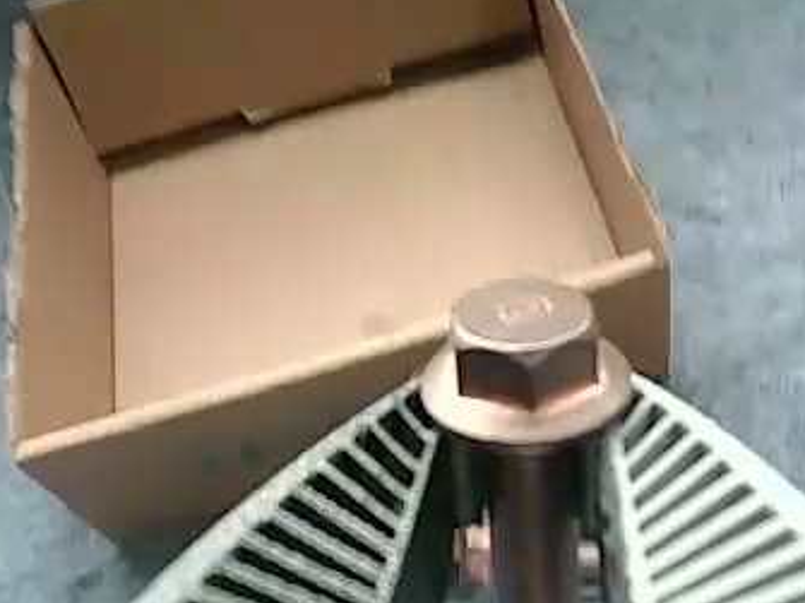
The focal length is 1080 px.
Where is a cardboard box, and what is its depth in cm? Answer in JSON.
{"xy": [70, 248], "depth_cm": 30.2}
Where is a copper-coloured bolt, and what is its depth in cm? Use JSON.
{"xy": [527, 351], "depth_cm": 11.2}
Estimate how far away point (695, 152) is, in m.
0.330
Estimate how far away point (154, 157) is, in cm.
35.1
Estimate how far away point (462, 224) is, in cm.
32.2
